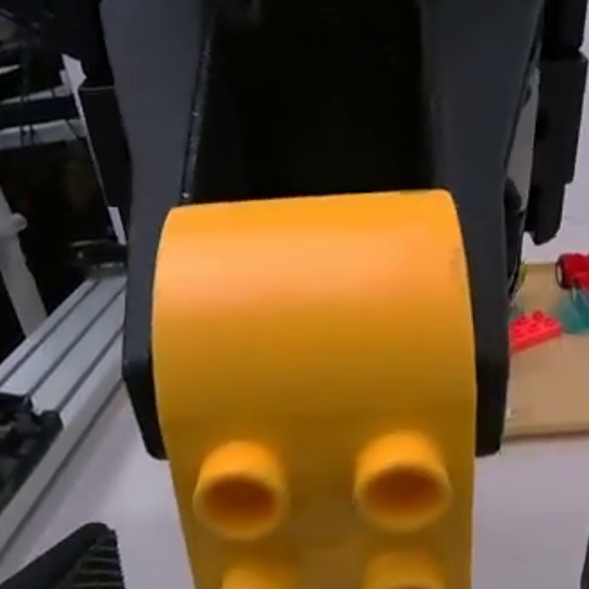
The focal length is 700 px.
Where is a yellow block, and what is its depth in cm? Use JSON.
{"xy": [316, 391], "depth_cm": 6.7}
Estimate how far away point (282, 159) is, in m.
0.137
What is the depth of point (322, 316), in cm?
6.7
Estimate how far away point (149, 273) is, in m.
0.082
